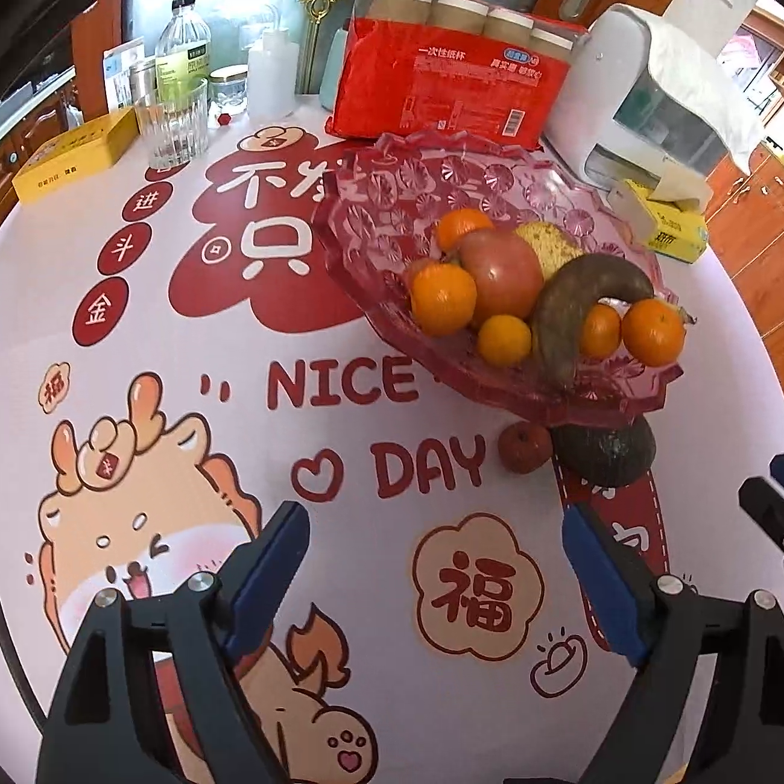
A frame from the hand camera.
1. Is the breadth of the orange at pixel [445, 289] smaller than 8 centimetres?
yes
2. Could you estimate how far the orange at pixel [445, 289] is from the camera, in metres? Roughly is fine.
0.19 metres
